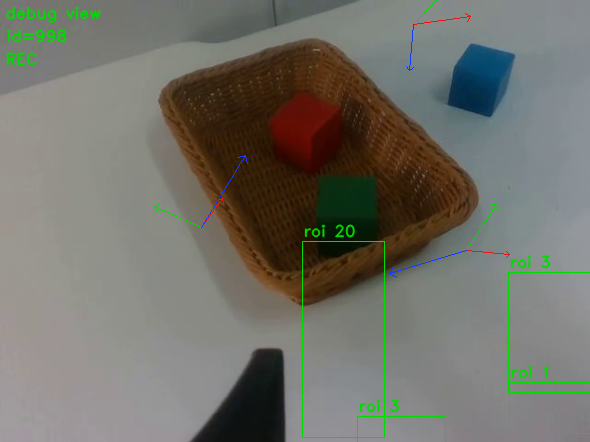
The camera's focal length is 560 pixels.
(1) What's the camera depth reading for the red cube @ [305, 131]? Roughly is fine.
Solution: 516 millimetres
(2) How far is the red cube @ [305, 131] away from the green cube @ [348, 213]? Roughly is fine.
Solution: 110 millimetres
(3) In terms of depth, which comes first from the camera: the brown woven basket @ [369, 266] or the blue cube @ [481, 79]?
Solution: the brown woven basket
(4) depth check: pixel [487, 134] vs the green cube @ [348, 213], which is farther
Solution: pixel [487, 134]
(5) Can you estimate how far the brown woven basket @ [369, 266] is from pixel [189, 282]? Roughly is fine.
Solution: 157 millimetres
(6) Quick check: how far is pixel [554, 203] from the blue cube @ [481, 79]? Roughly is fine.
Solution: 150 millimetres
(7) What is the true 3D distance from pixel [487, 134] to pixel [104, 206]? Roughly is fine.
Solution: 395 millimetres
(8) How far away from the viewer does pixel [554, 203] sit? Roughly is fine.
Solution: 526 millimetres
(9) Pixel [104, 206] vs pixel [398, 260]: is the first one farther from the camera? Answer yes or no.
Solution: yes
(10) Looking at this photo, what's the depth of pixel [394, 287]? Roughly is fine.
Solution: 474 millimetres
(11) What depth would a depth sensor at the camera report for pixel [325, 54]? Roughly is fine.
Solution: 597 millimetres
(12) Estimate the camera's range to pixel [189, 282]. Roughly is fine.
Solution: 487 millimetres
